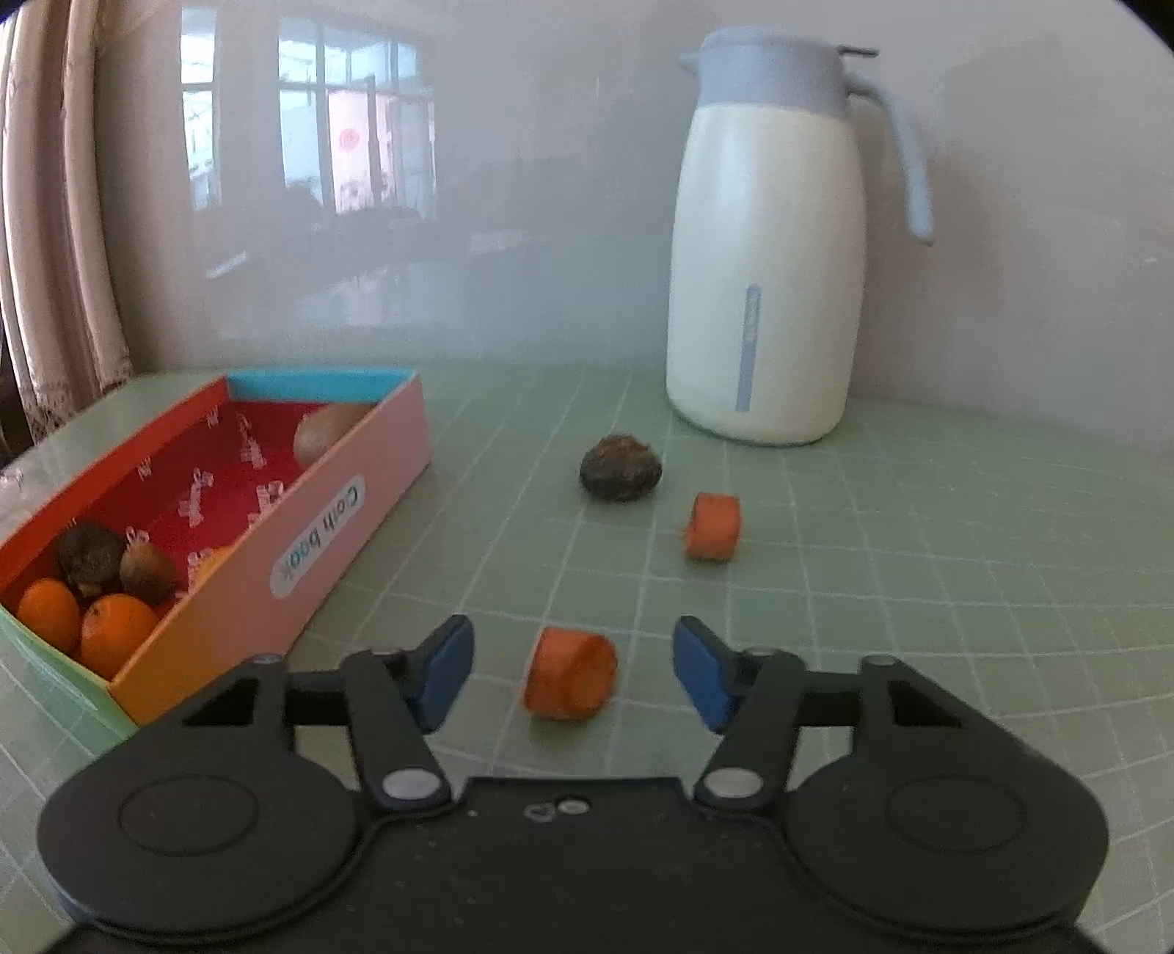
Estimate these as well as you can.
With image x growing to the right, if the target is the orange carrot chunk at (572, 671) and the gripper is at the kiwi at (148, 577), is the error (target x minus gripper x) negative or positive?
positive
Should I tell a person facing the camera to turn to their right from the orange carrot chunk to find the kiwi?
yes
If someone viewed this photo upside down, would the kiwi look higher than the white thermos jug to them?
yes
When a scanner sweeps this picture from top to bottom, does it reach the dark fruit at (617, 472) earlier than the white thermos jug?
no
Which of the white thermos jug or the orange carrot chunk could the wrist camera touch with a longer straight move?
the white thermos jug
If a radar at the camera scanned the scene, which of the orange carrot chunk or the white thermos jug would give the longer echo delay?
the white thermos jug
